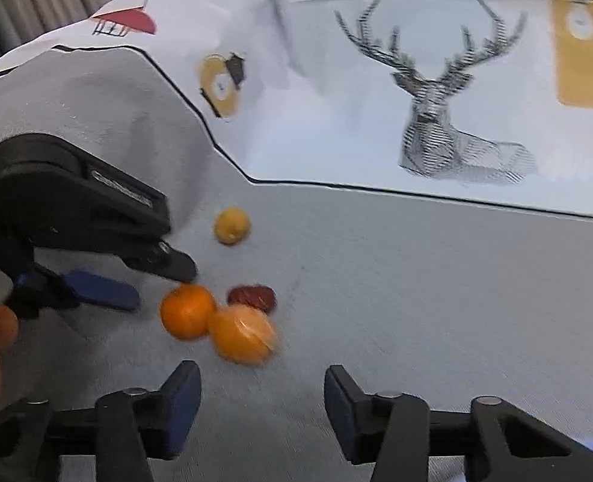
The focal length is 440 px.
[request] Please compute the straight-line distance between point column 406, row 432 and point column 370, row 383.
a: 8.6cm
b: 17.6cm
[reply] b
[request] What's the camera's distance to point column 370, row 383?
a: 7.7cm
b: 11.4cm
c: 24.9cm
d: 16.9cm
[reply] c
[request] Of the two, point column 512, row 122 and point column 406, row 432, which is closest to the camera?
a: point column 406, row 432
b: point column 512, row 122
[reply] a
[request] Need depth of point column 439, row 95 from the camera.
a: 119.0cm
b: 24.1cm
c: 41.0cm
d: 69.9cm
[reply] c
